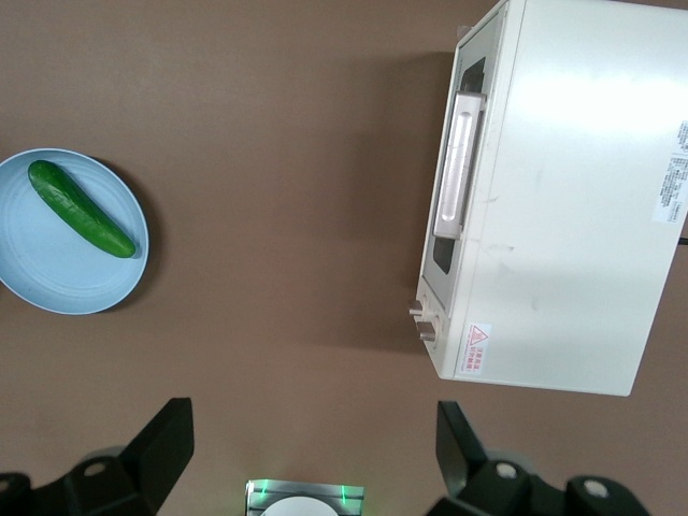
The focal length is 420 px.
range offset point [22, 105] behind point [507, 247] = 15.1 cm
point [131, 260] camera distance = 57.7 cm
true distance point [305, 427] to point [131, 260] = 36.6 cm
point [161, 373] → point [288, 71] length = 47.8 cm
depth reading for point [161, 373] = 63.2 cm
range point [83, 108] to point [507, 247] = 55.1 cm
